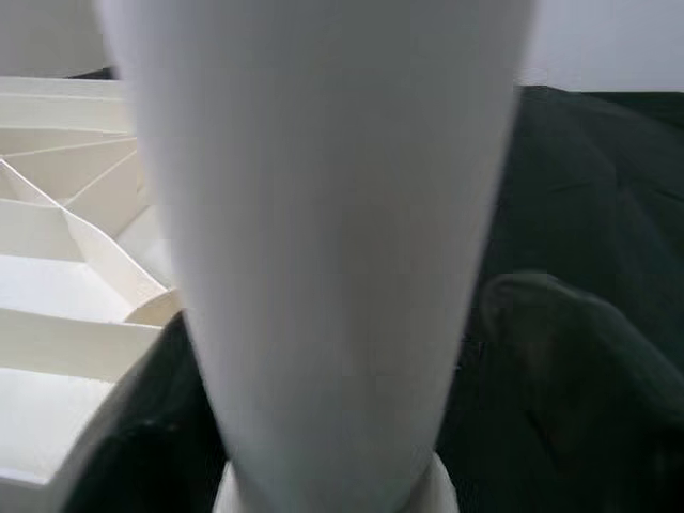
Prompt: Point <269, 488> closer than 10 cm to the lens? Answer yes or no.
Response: yes

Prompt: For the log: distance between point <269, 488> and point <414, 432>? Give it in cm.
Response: approximately 2.3 cm

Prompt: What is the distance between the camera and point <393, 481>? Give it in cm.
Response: approximately 6.3 cm

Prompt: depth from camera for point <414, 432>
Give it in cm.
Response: approximately 6.1 cm

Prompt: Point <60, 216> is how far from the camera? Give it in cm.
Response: approximately 24.2 cm

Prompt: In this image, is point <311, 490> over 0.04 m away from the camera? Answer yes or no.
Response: yes

